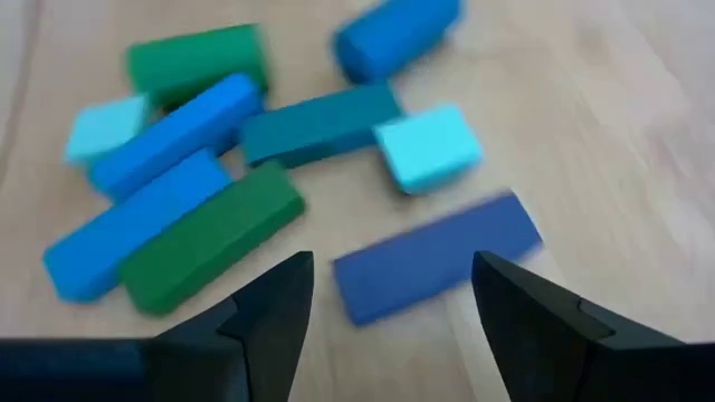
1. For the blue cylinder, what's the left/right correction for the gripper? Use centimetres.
Something like 0.6 cm to the right.
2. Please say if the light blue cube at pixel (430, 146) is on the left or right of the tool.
For the light blue cube at pixel (430, 146), it's right.
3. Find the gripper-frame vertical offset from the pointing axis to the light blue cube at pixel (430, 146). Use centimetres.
It's 2.6 cm up.
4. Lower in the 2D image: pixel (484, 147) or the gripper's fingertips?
The gripper's fingertips are lower in the 2D image.
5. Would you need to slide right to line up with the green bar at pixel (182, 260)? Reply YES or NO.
NO
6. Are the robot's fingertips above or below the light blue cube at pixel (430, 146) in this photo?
The robot's fingertips appear below the light blue cube at pixel (430, 146) in the photo.
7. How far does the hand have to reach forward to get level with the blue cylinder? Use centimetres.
Still 8.4 cm.
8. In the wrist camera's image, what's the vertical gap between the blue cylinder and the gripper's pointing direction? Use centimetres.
7.1 cm up relative to the gripper axis.
